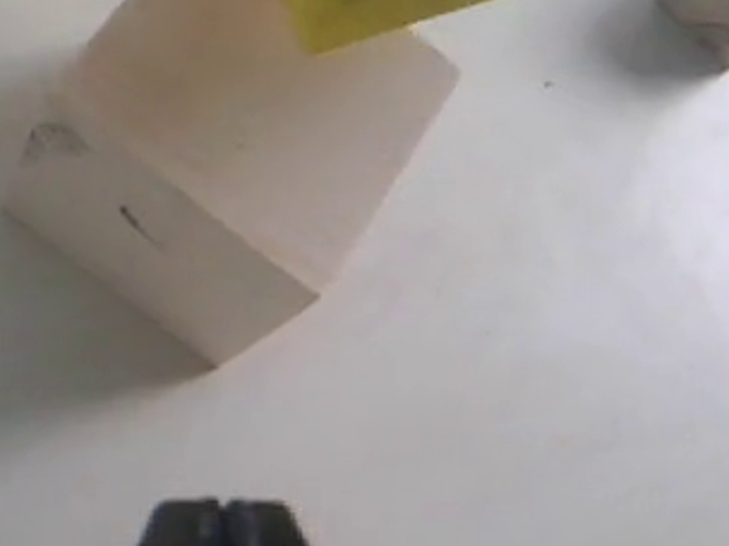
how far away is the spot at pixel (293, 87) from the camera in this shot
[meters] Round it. Approximately 0.29 meters.
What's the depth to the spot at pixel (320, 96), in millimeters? 293 millimeters from the camera.
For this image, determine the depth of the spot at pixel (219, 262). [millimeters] I'd say 287 millimeters.
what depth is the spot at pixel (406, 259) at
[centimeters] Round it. 39 centimeters from the camera.
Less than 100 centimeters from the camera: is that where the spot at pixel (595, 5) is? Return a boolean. true
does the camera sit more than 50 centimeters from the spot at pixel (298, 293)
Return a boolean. false
